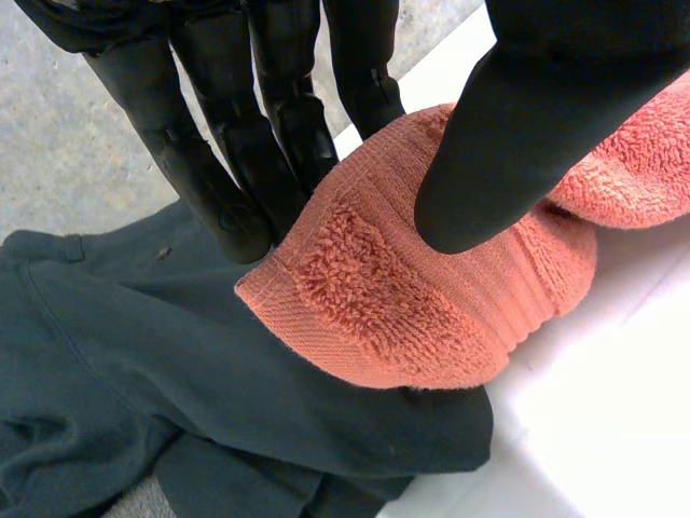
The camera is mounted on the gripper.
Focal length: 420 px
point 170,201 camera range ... 62.1 cm
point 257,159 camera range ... 12.5 cm
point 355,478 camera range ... 22.7 cm
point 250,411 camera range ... 23.0 cm
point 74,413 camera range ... 25.1 cm
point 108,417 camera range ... 24.9 cm
